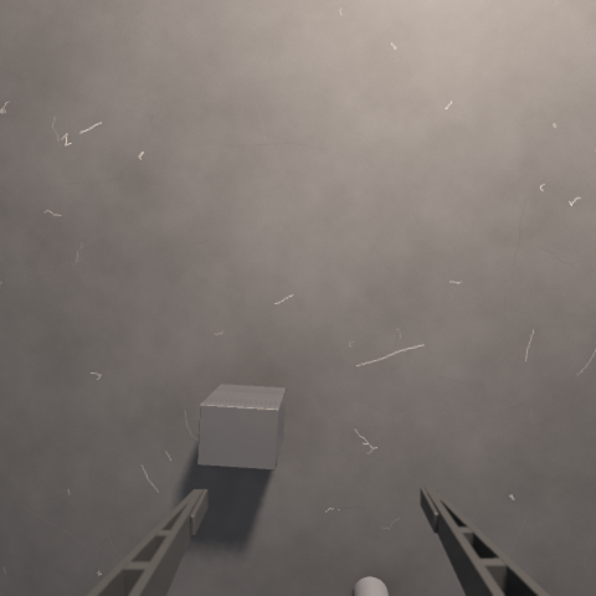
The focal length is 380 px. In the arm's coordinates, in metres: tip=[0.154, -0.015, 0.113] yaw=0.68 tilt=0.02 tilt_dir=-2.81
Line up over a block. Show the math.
Block: at (242, 426)
Going straight down, the gripper lands at: (316, 397)
Gap right in the image ≈ -0.040 m
Gap up in the image ≈ -0.002 m
Image right, in the arm's axes = (cos(yaw), sin(yaw)) = (cos(0.68), sin(0.68)) = (0.778, 0.629)
Image up, in the arm's axes = (-sin(yaw), cos(yaw)) = (-0.629, 0.778)
Move = gap right * image right + gap up * image up = -0.040 * (0.778, 0.629) + (-0.002) * (-0.629, 0.778) = (-0.030, -0.027) m
Target = tip + move = (0.154, -0.015) + (-0.030, -0.027) = (0.124, -0.042) m
Distance to move = sqrt((-0.030)^2 + (-0.027)^2) = 0.040 m
Lined up already (within 0.02 m)? 0.040 >= 0.02, so no
